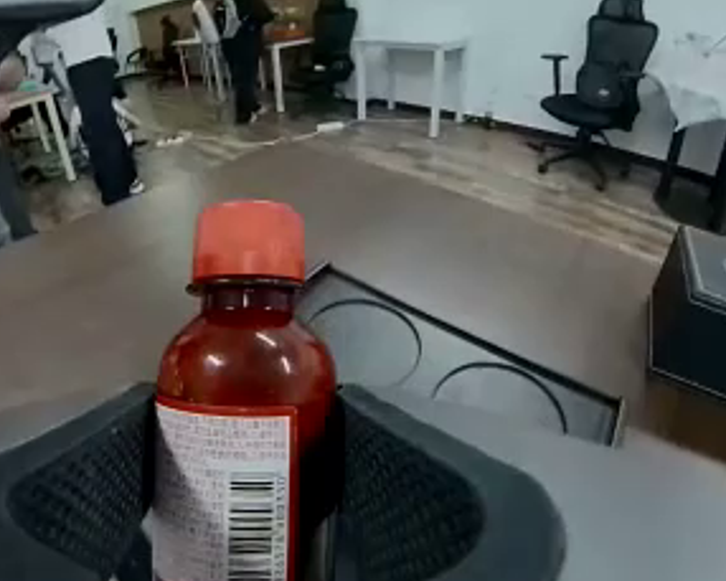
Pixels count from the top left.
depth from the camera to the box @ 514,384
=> 0.27 m
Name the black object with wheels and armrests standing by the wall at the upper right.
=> An office chair
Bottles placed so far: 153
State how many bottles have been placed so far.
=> So far, 153 bottles have been placed.
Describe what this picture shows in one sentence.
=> A dark gripper holds a reddish-brown bottle with a red cap above a table, with office chairs, white tables and people in the room behind it.
